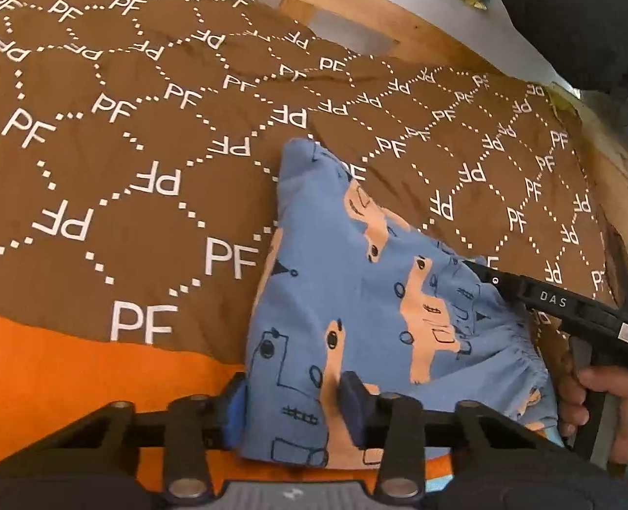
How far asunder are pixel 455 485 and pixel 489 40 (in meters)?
0.791

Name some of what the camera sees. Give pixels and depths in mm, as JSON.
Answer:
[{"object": "brown cover", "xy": [95, 151], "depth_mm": 209}, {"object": "pants", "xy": [368, 297], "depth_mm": 212}]

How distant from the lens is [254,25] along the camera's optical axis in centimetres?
39.5

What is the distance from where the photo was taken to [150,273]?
18.5 centimetres

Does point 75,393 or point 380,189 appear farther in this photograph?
point 380,189

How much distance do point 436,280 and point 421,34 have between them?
463mm

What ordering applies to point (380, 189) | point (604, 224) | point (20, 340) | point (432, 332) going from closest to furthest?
point (20, 340) → point (432, 332) → point (380, 189) → point (604, 224)

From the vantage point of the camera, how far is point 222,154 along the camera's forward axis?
0.892 feet

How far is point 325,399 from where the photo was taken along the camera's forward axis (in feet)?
0.480

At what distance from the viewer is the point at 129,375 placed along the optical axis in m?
0.142

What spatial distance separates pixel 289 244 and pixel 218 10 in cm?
35.3

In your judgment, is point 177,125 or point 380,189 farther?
point 380,189

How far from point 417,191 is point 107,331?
0.286m

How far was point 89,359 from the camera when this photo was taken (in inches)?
5.37

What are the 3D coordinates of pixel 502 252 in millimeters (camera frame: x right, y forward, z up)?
(198, 348, 7)

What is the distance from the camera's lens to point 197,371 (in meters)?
0.158

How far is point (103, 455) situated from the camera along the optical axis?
6.0 cm

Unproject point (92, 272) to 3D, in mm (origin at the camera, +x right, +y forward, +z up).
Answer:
(-116, 167, -6)
